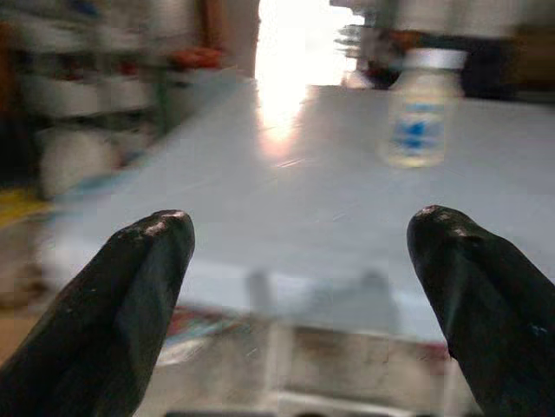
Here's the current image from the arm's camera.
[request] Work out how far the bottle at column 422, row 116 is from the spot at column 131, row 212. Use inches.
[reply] Roughly 13 inches.
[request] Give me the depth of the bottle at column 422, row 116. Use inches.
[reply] I'd say 16 inches.
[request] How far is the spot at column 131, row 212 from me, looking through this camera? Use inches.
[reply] 11 inches, roughly.
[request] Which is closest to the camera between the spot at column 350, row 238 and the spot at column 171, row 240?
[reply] The spot at column 171, row 240 is nearer the lens.
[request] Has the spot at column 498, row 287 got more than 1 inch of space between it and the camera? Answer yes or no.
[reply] yes
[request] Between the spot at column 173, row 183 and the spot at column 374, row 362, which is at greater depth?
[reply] The spot at column 374, row 362 is further.
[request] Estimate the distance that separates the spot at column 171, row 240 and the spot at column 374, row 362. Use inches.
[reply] Roughly 42 inches.
